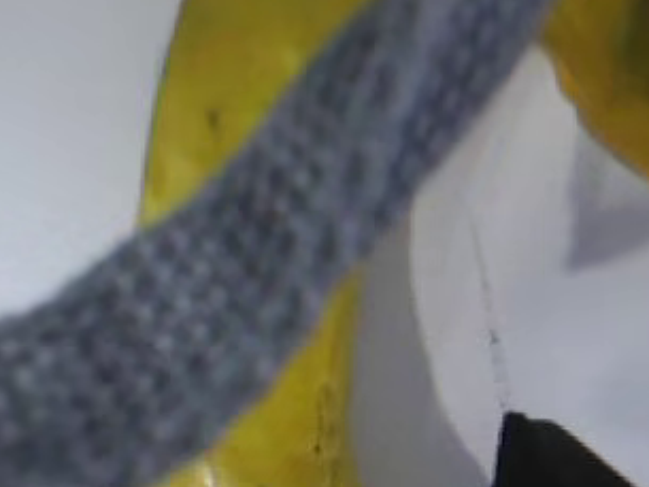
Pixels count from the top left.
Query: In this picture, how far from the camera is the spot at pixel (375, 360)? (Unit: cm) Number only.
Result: 19.4
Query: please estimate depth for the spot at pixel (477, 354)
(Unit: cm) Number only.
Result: 19.2
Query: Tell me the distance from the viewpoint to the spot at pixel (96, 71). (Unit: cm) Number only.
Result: 18.6
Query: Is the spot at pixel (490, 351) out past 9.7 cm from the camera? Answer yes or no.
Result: Yes
